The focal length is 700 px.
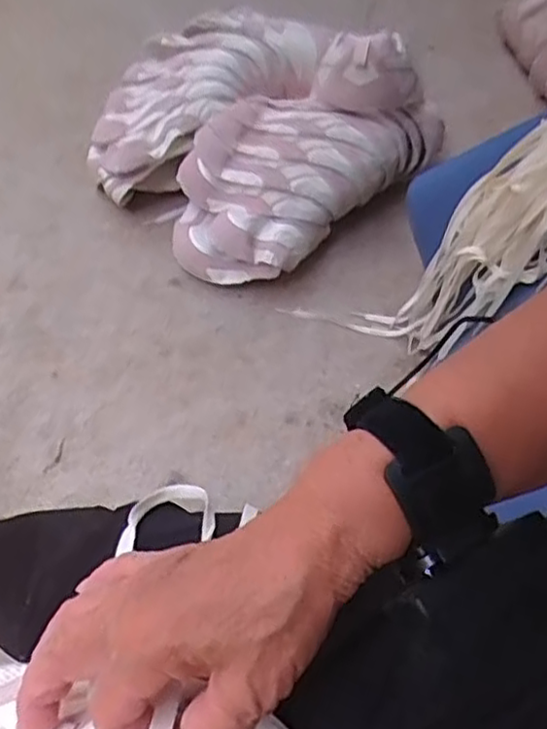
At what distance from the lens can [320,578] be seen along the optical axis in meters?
0.244

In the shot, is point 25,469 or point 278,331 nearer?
point 25,469

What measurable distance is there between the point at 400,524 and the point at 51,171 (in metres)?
0.896

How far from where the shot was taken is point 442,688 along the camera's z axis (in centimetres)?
30.3

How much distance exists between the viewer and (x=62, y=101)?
1.013m

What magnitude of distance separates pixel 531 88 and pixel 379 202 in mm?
433

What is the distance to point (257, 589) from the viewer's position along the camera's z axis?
241 mm

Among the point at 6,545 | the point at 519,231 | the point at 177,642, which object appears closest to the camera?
the point at 177,642

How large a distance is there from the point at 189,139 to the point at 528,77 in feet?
2.180

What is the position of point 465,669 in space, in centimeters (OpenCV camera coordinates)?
(8.4, 13.2, 30.0)

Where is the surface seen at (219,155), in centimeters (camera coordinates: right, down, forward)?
(-6.6, -25.5, 86.3)

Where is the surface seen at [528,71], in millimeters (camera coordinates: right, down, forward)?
(428, -492, 1198)

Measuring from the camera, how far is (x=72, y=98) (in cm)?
101.1

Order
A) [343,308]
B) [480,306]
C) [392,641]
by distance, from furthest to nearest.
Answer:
[343,308], [480,306], [392,641]

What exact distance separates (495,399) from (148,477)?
1.872 ft

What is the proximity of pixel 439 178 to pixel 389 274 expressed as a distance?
0.563 ft

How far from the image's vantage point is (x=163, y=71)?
0.927 m

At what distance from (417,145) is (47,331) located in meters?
0.543

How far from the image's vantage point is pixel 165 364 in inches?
32.58

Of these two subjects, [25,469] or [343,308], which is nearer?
[25,469]

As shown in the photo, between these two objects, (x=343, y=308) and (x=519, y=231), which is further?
(x=343, y=308)

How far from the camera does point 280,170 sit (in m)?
0.851

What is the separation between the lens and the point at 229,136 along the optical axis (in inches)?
34.02
